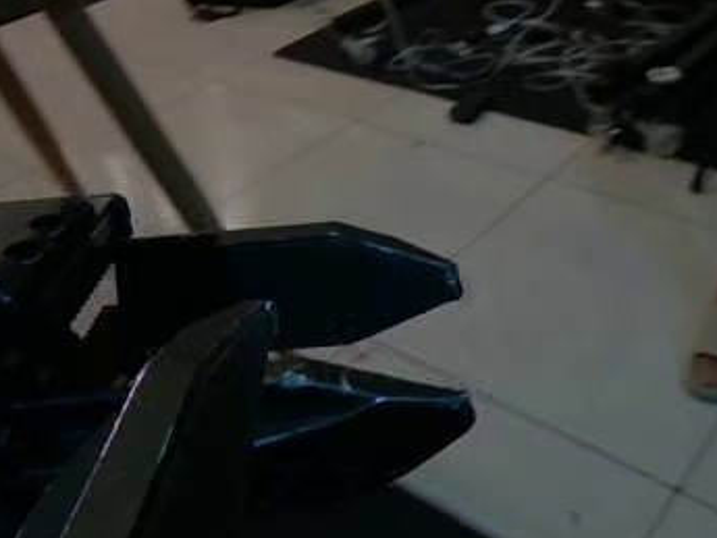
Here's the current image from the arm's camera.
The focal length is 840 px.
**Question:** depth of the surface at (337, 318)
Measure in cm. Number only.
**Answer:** 16.7

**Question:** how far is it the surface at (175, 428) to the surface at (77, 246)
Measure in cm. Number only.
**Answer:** 8.8

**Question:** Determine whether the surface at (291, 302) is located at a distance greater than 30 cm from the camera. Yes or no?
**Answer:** no

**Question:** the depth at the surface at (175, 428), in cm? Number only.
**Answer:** 8.1

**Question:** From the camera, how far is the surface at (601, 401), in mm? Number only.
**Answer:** 1120

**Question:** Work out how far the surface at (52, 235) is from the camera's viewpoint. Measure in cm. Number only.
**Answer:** 15.6

